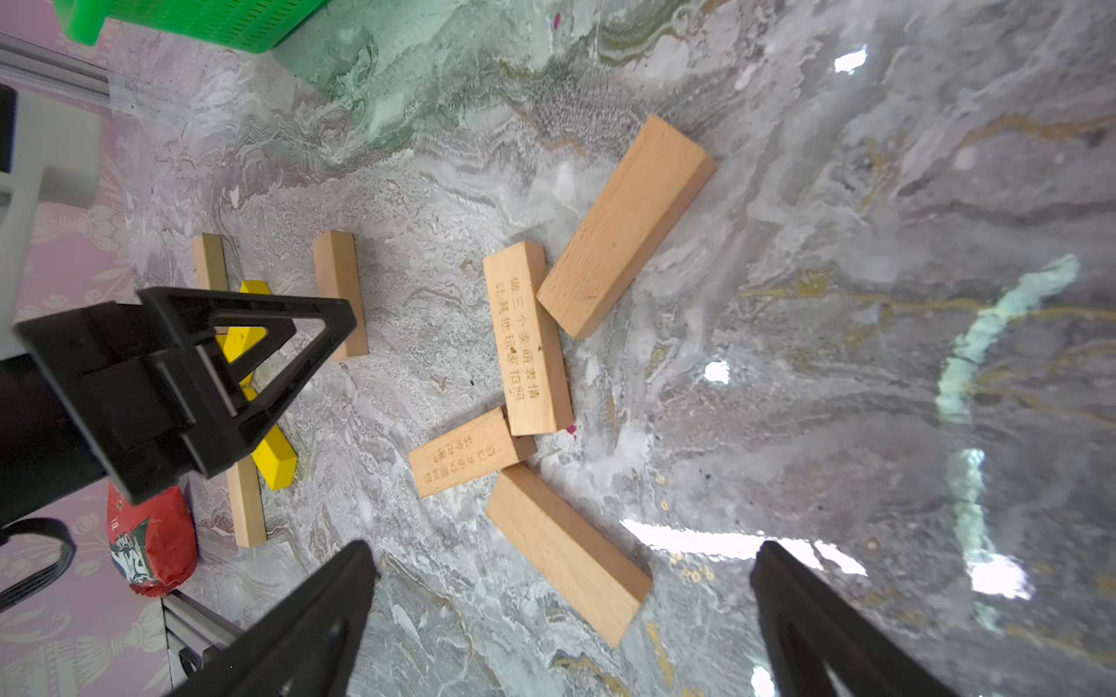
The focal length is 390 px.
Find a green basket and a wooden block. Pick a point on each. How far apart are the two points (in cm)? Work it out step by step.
Green basket: at (250, 25), depth ~ 25.1 cm
Wooden block: at (664, 170), depth ~ 12.9 cm
Offset across the image ~ 27.0 cm
Depth offset = 25.1 - 12.9 = 12.2 cm
Straight-line distance = sqrt(offset across the image**2 + depth offset**2) = sqrt(27.0**2 + 12.2**2) = 29.6 cm
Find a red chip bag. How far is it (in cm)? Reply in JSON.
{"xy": [153, 541], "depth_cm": 43.7}
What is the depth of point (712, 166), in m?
0.130
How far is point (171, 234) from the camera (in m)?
0.451
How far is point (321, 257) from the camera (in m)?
0.248
